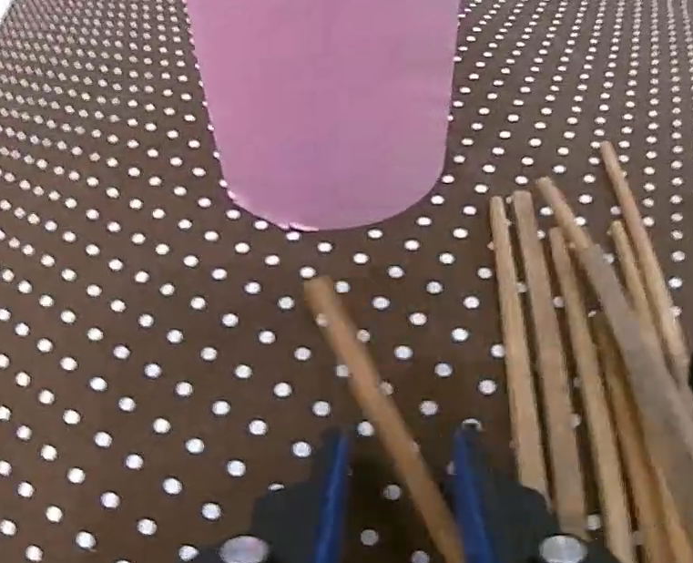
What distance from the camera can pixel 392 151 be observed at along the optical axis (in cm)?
16.0

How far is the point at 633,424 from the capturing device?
0.425 feet

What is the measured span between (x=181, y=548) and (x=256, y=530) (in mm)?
47

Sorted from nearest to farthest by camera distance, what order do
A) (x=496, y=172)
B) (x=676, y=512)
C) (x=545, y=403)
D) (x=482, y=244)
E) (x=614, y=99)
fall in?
1. (x=676, y=512)
2. (x=545, y=403)
3. (x=482, y=244)
4. (x=496, y=172)
5. (x=614, y=99)

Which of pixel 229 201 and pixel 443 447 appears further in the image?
pixel 229 201

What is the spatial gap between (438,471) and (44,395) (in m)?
0.111

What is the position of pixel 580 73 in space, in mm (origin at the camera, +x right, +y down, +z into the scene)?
(114, -105, 247)

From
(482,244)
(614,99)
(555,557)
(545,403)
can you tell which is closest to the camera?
(555,557)

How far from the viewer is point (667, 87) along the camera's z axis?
0.803ft

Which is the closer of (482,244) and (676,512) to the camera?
(676,512)

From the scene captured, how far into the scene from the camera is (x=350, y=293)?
163 mm

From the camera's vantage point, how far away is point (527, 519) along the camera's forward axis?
83 mm

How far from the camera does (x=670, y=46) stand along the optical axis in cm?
27.7

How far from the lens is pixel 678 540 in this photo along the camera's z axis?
0.106 meters

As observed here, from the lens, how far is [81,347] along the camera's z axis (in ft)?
0.503

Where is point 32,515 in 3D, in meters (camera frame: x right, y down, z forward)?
(-0.083, 0.059, 0.121)

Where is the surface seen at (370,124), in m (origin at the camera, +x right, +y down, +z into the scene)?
(0.006, -0.043, 0.148)

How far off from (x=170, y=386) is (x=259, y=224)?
0.209 feet

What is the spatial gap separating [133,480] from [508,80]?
220 millimetres

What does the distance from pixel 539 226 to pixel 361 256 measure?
0.200 feet

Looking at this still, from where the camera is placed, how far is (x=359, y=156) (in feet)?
0.513

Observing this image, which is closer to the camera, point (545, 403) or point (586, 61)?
point (545, 403)

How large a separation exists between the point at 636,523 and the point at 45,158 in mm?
249
